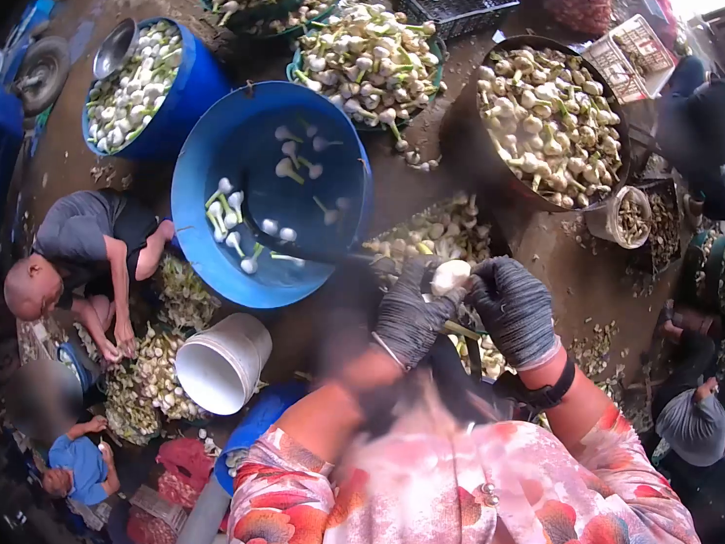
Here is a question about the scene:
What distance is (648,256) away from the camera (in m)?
1.042

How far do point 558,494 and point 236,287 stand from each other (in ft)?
2.905

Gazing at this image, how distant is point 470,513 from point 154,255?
107.1 centimetres

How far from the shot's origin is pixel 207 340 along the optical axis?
0.980 m

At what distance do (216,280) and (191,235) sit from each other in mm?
173

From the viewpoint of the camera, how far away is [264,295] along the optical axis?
86.3 cm

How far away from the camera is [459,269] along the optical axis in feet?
1.145

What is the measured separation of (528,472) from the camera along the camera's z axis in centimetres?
18.3

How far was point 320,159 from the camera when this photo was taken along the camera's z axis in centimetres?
87.3

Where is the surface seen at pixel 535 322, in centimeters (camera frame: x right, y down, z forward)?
(18.4, 5.5, 28.2)

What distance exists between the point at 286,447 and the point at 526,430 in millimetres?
254

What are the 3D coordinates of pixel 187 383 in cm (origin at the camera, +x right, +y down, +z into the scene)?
(-70.9, 43.3, 99.7)

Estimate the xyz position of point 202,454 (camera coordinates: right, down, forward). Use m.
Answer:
(-0.907, 0.980, 1.253)

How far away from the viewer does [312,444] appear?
29.7 cm

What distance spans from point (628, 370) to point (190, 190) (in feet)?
7.707

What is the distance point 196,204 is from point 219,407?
742mm

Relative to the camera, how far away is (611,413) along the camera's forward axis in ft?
0.813

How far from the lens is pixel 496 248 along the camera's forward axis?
951mm
